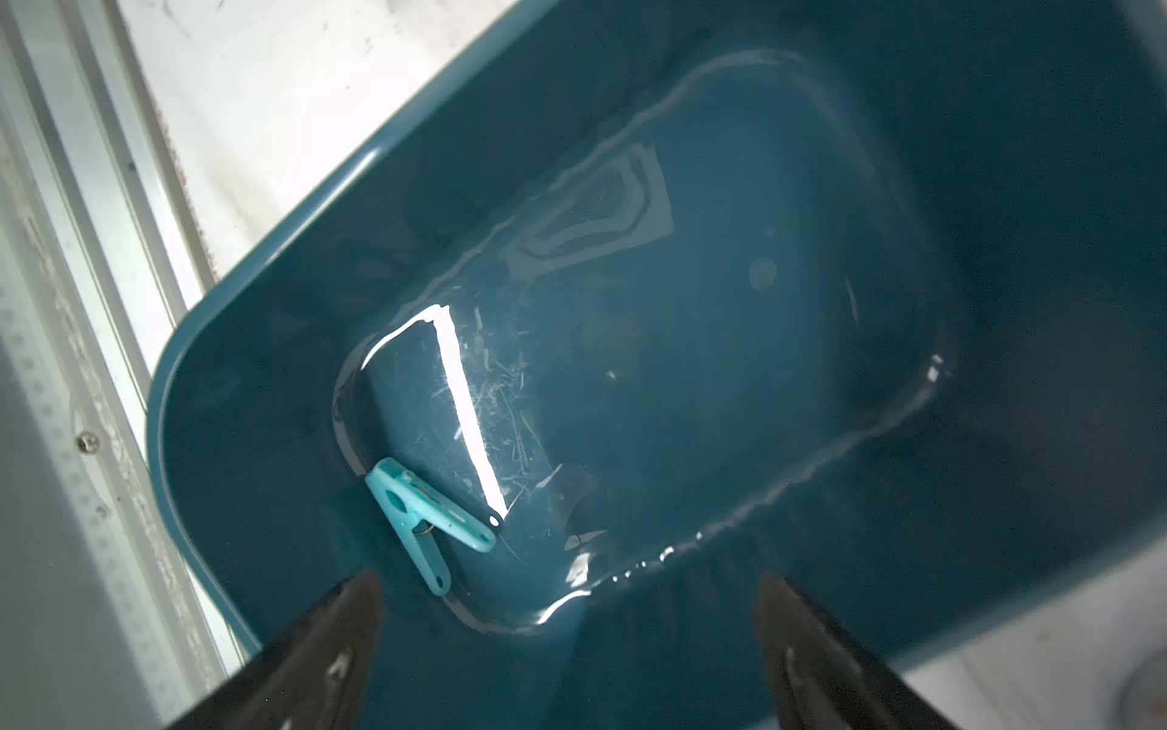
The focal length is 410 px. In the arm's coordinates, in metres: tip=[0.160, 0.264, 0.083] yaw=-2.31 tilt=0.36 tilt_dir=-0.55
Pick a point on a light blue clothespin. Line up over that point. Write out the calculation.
Light blue clothespin: at (415, 508)
Going straight down, the gripper lands at: (584, 481)
Gap right in the image ≈ -0.066 m
Gap up in the image ≈ -0.010 m
Image right, in the arm's axes = (cos(yaw), sin(yaw)) = (cos(-2.31), sin(-2.31)) = (-0.674, -0.739)
Image up, in the arm's axes = (-sin(yaw), cos(yaw)) = (0.739, -0.674)
Move = gap right × image right + gap up × image up = -0.066 × (-0.674, -0.739) + (-0.010) × (0.739, -0.674) = (0.037, 0.056) m
New position = tip + move = (0.160, 0.264) + (0.037, 0.056) = (0.197, 0.320) m
Distance to move = √(0.037² + 0.056²) = 0.067 m
Lined up already (within 0.02 m)? 0.067 ≥ 0.02, so no
